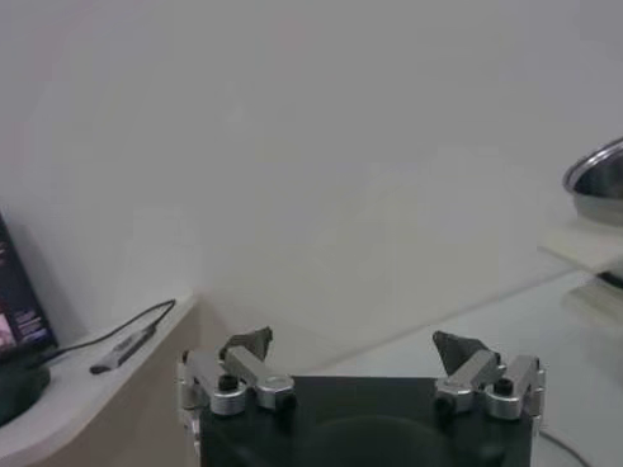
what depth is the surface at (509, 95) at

58.5 cm

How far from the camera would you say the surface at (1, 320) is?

67.8 cm

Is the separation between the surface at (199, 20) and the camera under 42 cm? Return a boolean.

False

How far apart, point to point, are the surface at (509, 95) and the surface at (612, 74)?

14.7 cm

